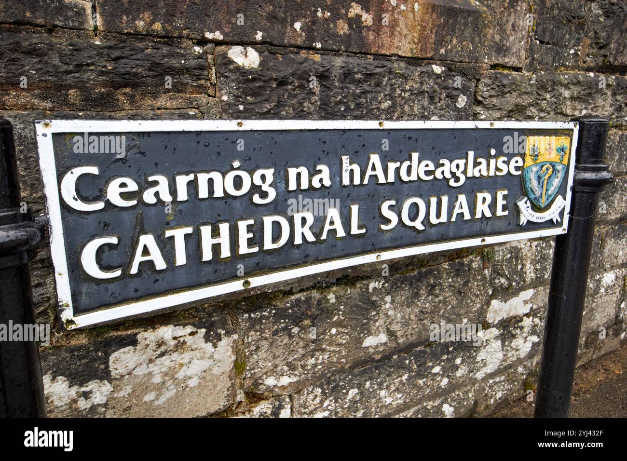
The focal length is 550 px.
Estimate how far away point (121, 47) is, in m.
1.132
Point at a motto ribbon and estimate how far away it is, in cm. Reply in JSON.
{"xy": [539, 216], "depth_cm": 136.3}
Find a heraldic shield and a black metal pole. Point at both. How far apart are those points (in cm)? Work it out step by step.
Heraldic shield: pixel (544, 177), depth ≈ 134.4 cm
Black metal pole: pixel (572, 272), depth ≈ 134.4 cm
Difference across the image ≈ 24.3 cm
Depth difference = 134.4 − 134.4 = 0.0 cm
Straight-line distance = √(difference across the image² + depth difference²) = √(24.3² + 0.0²) = 24.3 cm
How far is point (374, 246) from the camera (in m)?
1.226
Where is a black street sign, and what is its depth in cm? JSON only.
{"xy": [279, 202], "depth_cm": 111.4}
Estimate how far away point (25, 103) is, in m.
1.082
